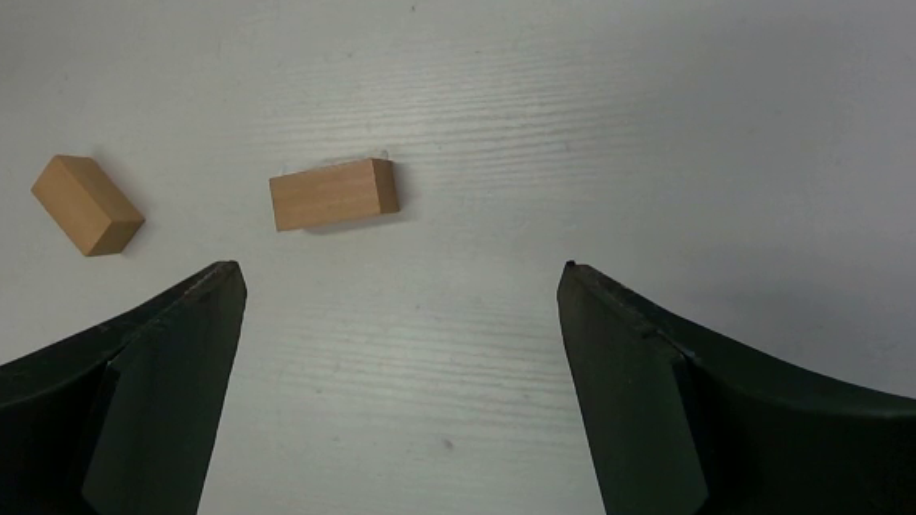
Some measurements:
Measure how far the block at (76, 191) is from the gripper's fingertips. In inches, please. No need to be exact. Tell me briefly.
From the end effector fingertips to the block at (76, 191) it is 9 inches.
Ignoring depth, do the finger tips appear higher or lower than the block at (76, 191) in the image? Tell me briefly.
The finger tips are lower in the image.
